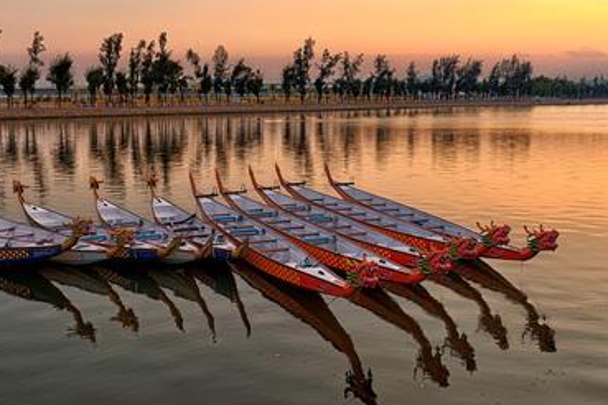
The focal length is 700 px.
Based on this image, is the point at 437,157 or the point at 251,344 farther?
the point at 437,157

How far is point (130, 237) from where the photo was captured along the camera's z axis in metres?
29.5

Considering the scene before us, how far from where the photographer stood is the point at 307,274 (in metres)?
25.0

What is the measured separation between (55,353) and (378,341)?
9.69 metres

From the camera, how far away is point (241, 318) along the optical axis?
80.0 feet

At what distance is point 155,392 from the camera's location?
18.6 m

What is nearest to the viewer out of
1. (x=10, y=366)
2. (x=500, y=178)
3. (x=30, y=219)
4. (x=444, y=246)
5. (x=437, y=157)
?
(x=10, y=366)

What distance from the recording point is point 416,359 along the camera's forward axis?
20.7 meters

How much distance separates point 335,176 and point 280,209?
24.0m

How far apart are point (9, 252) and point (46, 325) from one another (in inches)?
259

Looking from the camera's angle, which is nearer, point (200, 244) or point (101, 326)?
point (101, 326)

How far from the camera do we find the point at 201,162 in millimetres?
71138

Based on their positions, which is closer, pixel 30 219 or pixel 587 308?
pixel 587 308

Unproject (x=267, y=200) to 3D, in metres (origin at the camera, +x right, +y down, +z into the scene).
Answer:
(-2.06, -0.16, 40.37)

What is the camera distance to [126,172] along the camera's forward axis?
62994 mm

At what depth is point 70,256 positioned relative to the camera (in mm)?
29299

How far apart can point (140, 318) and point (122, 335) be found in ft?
5.19

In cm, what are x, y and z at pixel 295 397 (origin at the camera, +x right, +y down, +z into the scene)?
(-20, 493, 1821)

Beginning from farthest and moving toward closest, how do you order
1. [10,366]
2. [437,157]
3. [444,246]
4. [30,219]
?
[437,157] → [30,219] → [444,246] → [10,366]

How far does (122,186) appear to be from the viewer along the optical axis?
54.4 meters

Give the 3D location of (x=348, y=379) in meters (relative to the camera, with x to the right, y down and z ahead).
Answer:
(1.21, 4.76, 19.31)

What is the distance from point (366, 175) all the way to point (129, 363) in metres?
43.6

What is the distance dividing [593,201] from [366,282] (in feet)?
93.2
